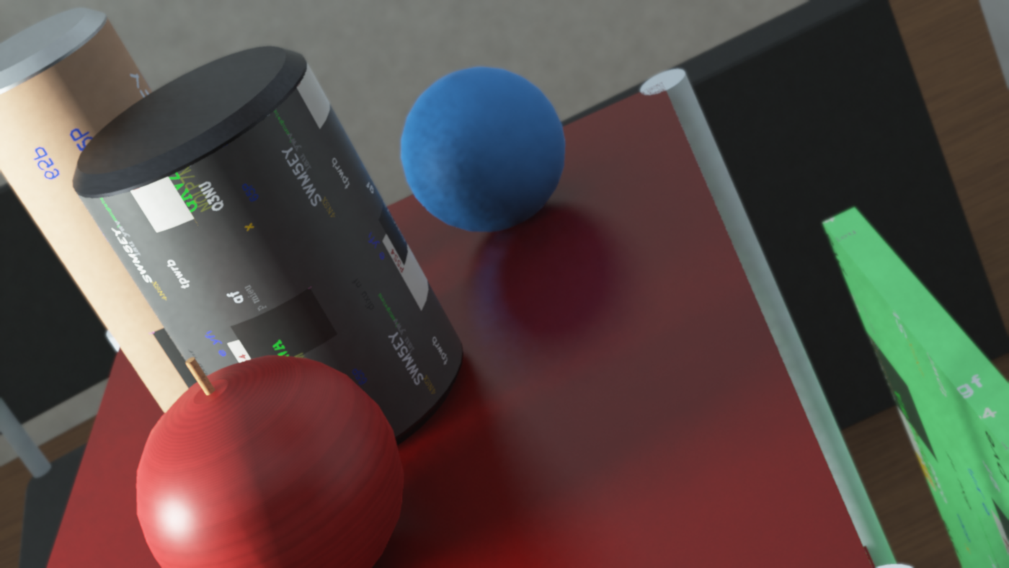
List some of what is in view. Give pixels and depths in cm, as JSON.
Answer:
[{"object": "ball", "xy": [483, 149], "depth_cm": 51.3}]

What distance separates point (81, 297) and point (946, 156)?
5.079ft

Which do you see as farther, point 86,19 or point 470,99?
point 470,99

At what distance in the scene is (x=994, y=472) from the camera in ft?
2.389

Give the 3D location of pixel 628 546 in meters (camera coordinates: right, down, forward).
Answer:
(0.029, 0.062, 0.373)

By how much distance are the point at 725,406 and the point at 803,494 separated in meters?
0.047

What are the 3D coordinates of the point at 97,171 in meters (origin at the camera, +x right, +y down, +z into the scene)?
(-0.110, -0.030, 0.423)

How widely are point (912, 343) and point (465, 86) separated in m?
0.356

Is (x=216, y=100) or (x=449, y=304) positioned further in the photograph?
(x=449, y=304)

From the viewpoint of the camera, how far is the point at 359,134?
3.414 metres

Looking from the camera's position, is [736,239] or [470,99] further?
[736,239]

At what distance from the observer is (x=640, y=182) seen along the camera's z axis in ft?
1.751

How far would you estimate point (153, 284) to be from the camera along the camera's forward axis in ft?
1.420

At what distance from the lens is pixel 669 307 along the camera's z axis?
1.497ft

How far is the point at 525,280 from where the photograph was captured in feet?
1.676

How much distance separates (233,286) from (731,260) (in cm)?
14.6

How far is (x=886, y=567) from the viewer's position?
1.079ft

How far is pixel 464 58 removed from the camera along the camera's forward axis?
3.404 m
